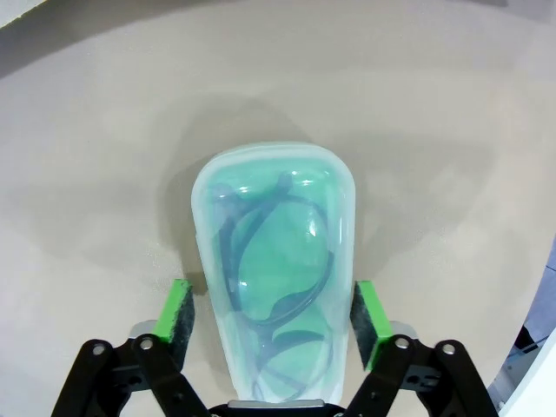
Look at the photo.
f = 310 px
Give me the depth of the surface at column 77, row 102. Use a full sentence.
Relative to the camera, the surface at column 77, row 102 sits at a depth of 11.3 cm.
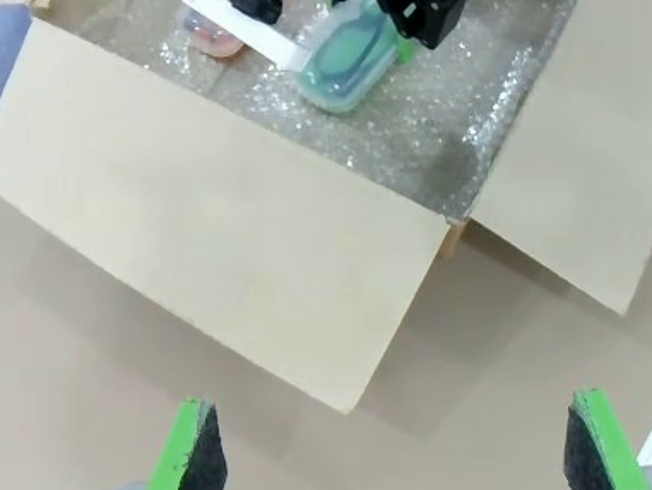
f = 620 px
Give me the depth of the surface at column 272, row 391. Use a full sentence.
Relative to the camera, the surface at column 272, row 391 sits at a depth of 43.3 cm.
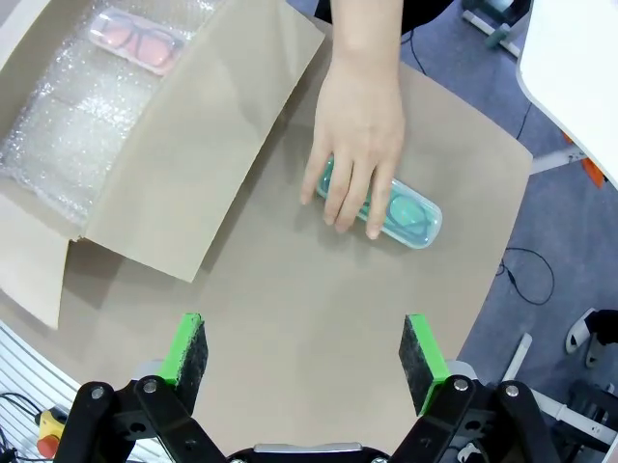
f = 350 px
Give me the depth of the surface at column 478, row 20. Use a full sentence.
Relative to the camera, the surface at column 478, row 20 sits at a depth of 141.4 cm.
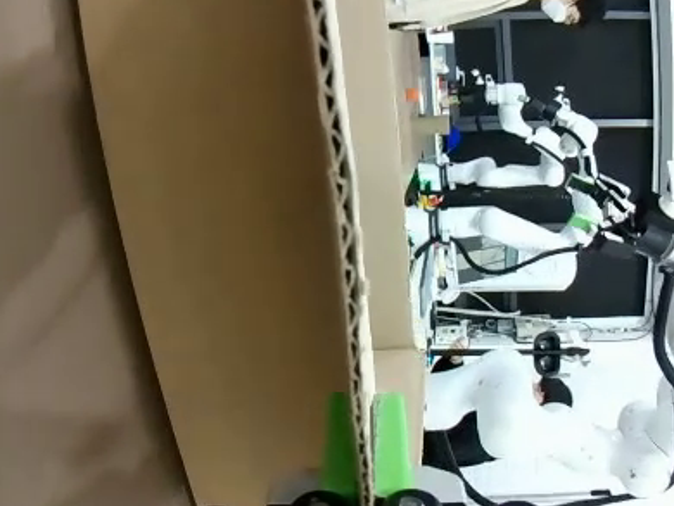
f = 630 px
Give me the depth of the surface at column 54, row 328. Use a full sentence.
Relative to the camera, the surface at column 54, row 328 sits at a depth of 21.2 cm.
